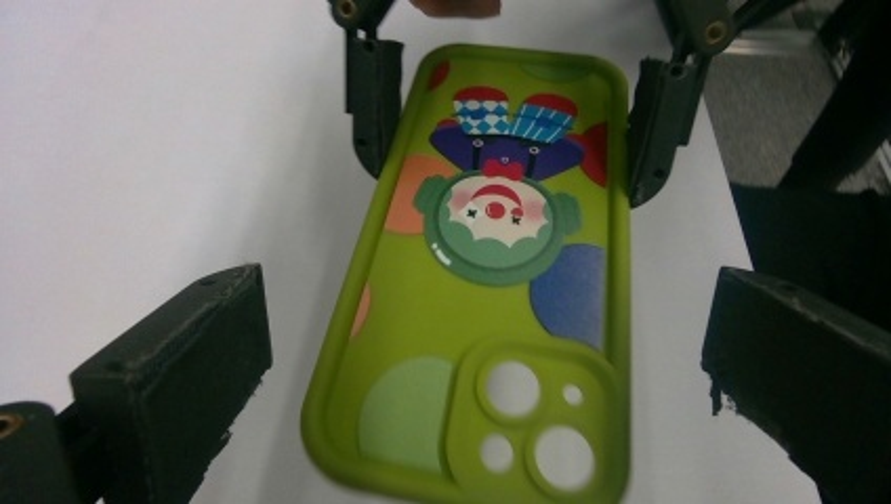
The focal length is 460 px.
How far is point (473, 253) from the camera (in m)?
0.106
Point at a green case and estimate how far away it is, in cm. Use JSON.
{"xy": [469, 404], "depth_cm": 8.8}
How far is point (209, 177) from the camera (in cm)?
24.3
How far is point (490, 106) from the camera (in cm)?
14.1
